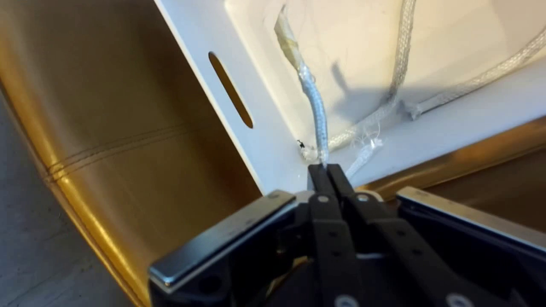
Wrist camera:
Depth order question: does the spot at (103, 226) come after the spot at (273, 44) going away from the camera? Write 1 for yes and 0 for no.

0

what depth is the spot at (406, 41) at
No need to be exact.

The depth is 38 centimetres.

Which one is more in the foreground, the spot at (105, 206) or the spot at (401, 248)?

The spot at (401, 248) is the nearer one.

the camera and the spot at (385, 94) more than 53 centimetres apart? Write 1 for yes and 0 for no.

0

